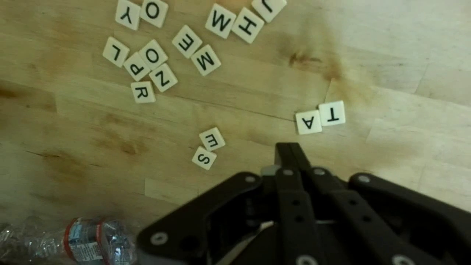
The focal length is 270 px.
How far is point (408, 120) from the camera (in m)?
0.209
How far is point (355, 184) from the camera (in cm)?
11.6
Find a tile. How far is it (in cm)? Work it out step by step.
Location: (309, 122)
Edges: (296, 124), (320, 120)
Span in pixels = sqrt((320 - 296)**2 + (124 - 120)**2) = 24 px
Physical span ~ 1.9 cm
Depth = focal length * physical span / span in pixels = 270 * 1.9 / 24 = 21.4 cm
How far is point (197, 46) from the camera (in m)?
0.214
